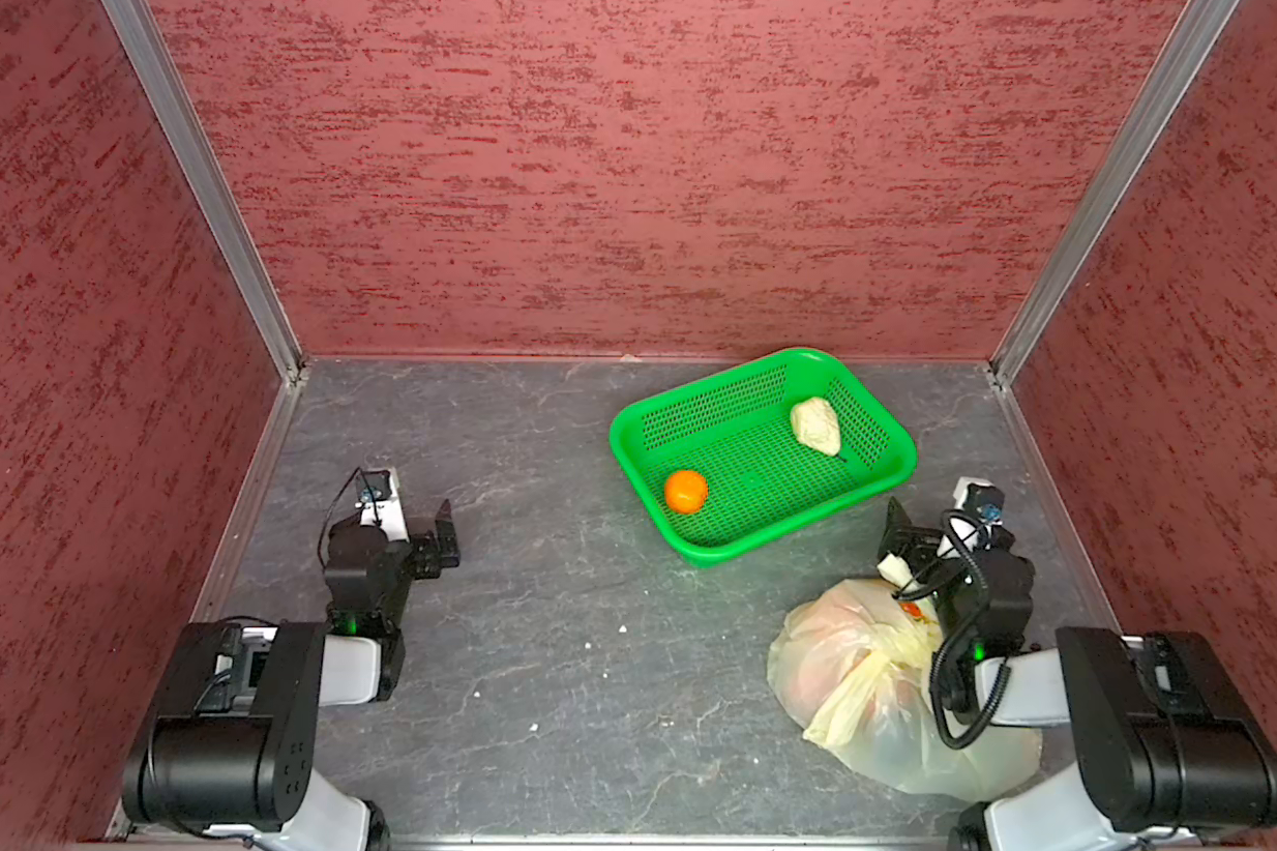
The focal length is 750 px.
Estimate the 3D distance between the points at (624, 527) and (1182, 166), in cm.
82.2
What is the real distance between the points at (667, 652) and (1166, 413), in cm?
67.2
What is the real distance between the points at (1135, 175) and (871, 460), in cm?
50.0
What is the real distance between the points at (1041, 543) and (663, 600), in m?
0.533
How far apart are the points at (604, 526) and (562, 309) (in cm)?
36.6
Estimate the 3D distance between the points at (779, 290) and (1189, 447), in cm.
55.9
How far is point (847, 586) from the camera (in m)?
0.911
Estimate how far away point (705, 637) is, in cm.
93.8
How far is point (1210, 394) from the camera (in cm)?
85.8
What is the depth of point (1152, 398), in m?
0.949
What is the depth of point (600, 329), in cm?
120.7
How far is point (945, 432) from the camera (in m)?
1.153
